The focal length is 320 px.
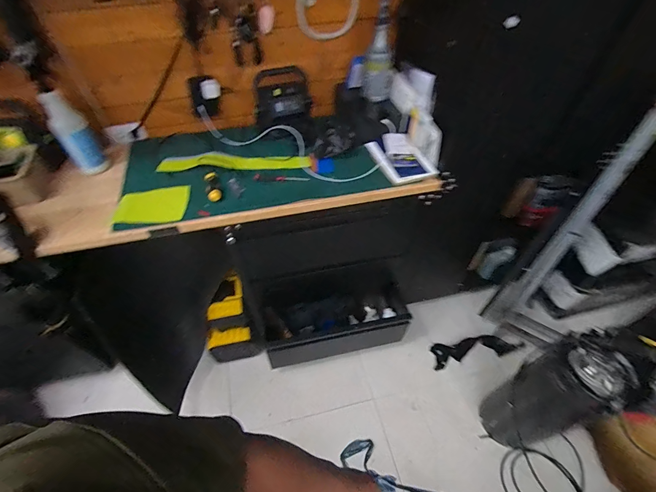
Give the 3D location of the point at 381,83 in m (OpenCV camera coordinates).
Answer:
(0.176, -0.546, 1.113)

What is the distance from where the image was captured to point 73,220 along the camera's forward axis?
92.8 cm

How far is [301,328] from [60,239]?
0.88m

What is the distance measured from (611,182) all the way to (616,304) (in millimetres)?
924

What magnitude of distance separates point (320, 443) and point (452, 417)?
557mm

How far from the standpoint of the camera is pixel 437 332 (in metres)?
1.56

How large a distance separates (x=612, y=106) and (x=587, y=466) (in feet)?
4.17

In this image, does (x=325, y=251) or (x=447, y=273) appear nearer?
(x=325, y=251)

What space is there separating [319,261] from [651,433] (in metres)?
1.41

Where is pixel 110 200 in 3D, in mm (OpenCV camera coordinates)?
(-649, -136, 945)

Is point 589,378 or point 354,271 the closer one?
point 589,378

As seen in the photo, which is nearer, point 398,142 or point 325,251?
point 398,142

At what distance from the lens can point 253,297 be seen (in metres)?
1.36

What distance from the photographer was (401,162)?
1028 millimetres

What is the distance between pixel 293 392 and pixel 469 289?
1020 mm

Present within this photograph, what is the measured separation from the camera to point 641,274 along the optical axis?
5.137ft

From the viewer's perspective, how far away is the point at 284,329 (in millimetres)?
1413

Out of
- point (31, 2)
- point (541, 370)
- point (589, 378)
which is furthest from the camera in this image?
point (541, 370)

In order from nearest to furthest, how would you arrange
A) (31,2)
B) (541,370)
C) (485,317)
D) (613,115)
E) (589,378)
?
(31,2) → (589,378) → (541,370) → (613,115) → (485,317)

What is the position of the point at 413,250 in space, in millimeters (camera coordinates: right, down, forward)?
(357, 18, 1378)

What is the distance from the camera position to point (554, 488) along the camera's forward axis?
1188 millimetres

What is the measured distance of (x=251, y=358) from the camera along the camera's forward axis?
146.0 centimetres

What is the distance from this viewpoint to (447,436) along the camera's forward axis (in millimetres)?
1312
